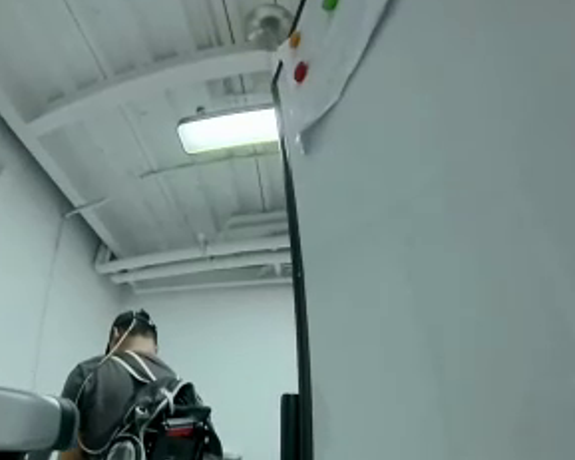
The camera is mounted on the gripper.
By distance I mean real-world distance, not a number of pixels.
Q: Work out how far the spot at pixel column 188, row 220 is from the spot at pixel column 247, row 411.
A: 1.43 m.
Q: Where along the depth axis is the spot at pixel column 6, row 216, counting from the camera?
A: 1.35 m.
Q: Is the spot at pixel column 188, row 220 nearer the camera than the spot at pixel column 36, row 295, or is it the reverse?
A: The spot at pixel column 36, row 295.
